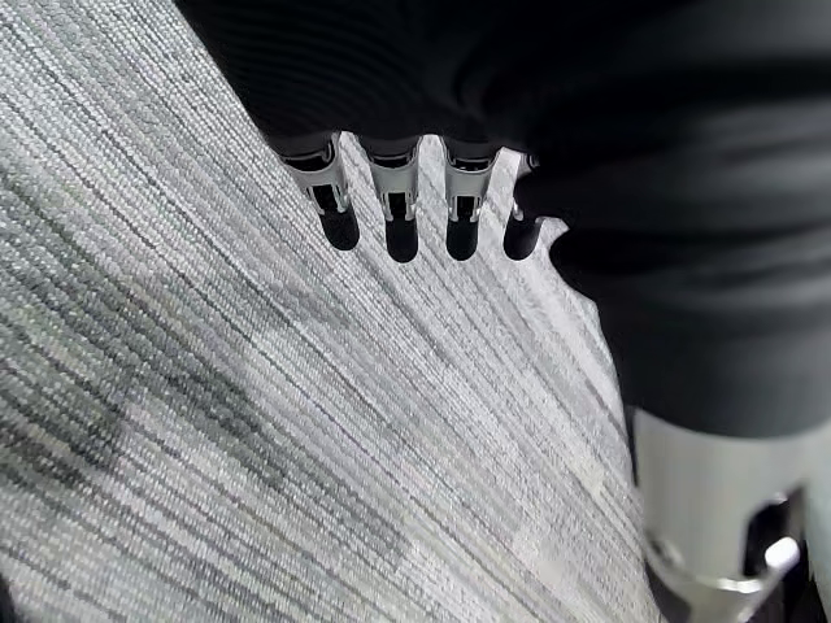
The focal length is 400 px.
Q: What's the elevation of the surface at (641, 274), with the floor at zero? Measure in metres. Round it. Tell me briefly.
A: Relative to the floor, the height of the surface at (641, 274) is 0.25 m.
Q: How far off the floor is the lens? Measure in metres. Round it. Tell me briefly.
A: The lens's height over the floor is 0.27 m.
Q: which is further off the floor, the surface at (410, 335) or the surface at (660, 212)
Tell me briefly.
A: The one that's higher is the surface at (660, 212).
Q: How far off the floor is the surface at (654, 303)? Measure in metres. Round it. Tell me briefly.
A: The surface at (654, 303) is 0.25 m above the floor.
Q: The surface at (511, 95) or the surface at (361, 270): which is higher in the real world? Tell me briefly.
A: The one that's higher is the surface at (511, 95).
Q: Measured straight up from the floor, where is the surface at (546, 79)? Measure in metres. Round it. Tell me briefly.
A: Measured up from the floor, the surface at (546, 79) is at 0.25 m.
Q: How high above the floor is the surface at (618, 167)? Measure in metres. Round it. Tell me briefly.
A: Measured up from the floor, the surface at (618, 167) is at 0.25 m.
